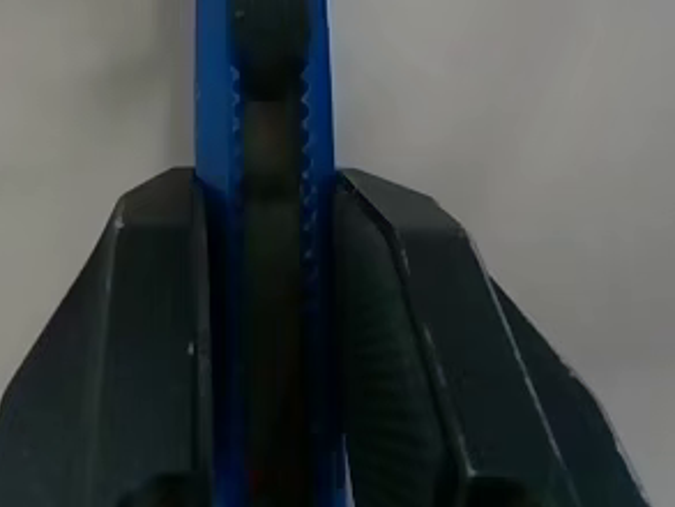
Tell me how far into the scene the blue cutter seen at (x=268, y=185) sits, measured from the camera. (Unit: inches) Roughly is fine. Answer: 4
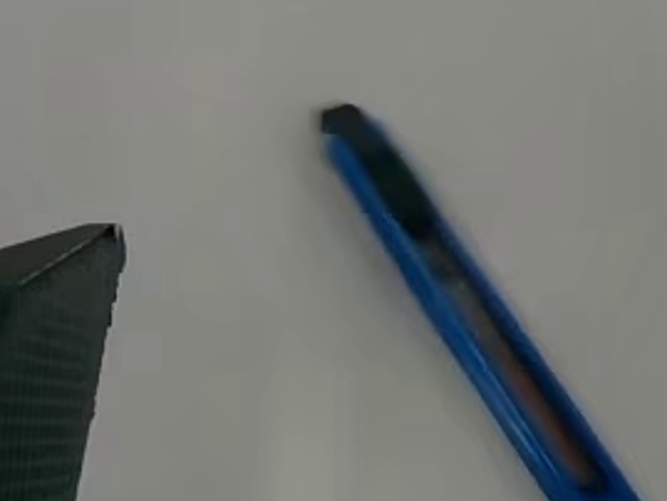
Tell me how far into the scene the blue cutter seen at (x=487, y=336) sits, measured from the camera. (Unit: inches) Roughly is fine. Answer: 8
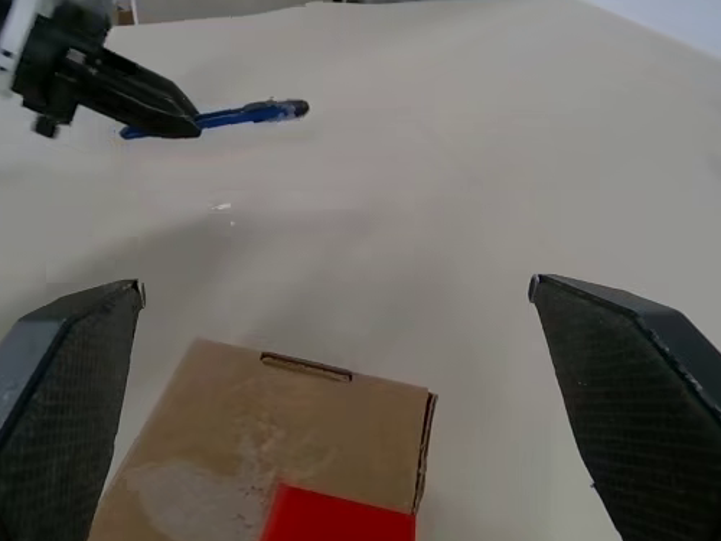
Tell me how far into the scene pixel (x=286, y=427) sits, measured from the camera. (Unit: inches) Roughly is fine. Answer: 7
